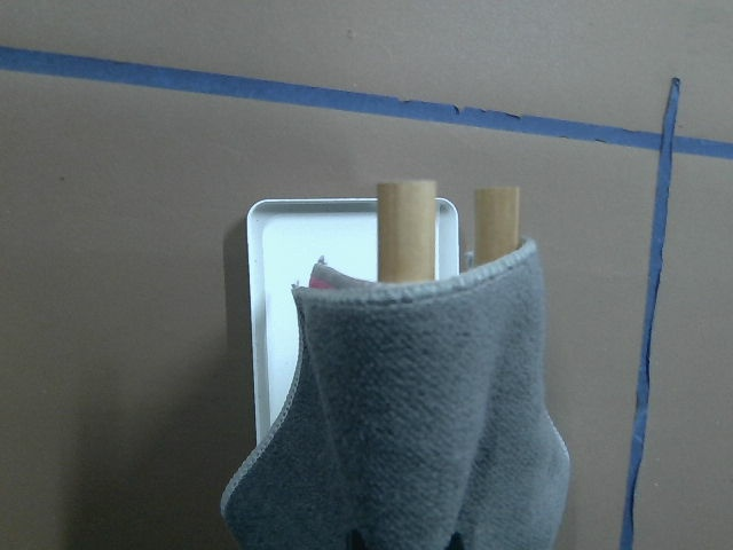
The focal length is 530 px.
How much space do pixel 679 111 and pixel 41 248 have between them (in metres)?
0.351

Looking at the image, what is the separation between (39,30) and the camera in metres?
0.232

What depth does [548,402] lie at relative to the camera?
0.310 meters

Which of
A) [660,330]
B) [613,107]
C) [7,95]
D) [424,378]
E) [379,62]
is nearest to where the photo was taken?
[424,378]

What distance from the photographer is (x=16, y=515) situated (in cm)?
24.4

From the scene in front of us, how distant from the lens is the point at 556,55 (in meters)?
0.293

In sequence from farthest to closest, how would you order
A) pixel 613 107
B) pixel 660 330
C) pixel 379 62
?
pixel 660 330
pixel 613 107
pixel 379 62

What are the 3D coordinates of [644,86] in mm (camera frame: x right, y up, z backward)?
(161, 111, -308)

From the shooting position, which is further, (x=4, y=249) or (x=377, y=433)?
(x=4, y=249)

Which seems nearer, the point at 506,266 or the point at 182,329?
the point at 506,266

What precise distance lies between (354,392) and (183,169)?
0.595 feet

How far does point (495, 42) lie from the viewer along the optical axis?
0.284 m

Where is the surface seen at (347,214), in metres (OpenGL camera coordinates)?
(-0.010, 0.032, -0.271)

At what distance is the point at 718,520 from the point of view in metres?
0.349

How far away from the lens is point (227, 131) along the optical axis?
0.834ft

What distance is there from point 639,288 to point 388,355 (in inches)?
10.56

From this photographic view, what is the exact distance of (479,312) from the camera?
10.6cm

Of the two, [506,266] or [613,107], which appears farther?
[613,107]

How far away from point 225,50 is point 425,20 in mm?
103

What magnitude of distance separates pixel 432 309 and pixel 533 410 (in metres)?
0.047

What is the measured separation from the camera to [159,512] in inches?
10.25

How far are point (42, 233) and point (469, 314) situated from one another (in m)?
0.214

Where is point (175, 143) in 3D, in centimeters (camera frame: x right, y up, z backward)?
(-8.9, 6.3, -24.9)
